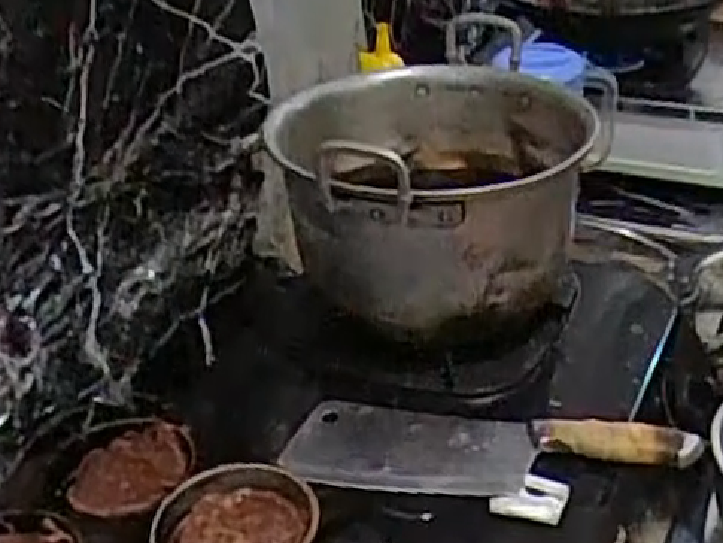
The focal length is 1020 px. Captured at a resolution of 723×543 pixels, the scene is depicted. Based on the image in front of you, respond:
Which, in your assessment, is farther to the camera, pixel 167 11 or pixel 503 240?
pixel 167 11

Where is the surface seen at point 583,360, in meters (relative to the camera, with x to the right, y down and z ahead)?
(0.164, 0.065, 0.736)

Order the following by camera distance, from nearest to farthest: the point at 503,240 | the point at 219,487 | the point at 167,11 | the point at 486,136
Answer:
the point at 219,487
the point at 503,240
the point at 167,11
the point at 486,136

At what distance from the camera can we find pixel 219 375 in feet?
2.731

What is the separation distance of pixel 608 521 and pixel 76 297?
1.242 ft

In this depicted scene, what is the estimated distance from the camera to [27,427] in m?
0.675

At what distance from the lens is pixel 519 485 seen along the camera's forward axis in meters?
0.639

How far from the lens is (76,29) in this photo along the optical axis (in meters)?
0.682

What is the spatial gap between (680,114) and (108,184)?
2.095ft

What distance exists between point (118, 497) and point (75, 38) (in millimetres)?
292

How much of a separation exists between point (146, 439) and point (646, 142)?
2.214 ft

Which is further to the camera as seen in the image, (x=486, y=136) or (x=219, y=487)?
(x=486, y=136)

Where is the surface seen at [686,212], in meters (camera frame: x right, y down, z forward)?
(0.363, -0.066, 1.111)

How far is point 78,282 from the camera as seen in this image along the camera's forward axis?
0.701m

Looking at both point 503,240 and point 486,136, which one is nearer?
point 503,240

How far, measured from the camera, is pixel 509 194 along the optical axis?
637 millimetres

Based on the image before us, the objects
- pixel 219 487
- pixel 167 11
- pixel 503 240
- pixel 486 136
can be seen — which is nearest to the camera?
pixel 219 487

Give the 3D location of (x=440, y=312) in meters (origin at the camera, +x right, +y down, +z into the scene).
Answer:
(0.055, 0.028, 0.699)

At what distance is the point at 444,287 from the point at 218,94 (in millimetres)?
239

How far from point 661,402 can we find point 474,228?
0.215 metres

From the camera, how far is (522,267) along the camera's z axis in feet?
2.257

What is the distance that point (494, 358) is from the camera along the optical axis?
720 mm

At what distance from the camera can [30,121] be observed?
65.5cm
